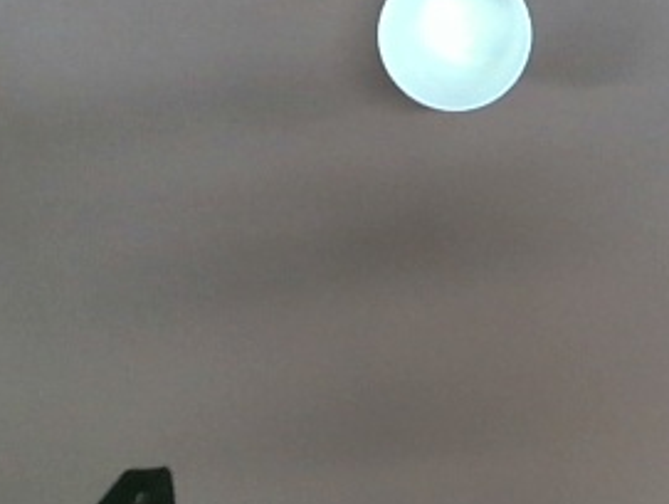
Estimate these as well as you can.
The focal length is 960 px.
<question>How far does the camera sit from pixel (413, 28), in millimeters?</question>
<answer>482 mm.</answer>
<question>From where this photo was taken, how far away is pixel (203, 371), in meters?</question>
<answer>0.651 m.</answer>
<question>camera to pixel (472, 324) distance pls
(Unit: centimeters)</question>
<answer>59.7 cm.</answer>
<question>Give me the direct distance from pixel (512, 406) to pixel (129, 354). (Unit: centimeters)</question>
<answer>24.7 cm.</answer>
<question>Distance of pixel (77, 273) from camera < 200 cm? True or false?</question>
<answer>True.</answer>
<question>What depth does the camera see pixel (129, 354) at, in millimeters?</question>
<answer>660 mm.</answer>
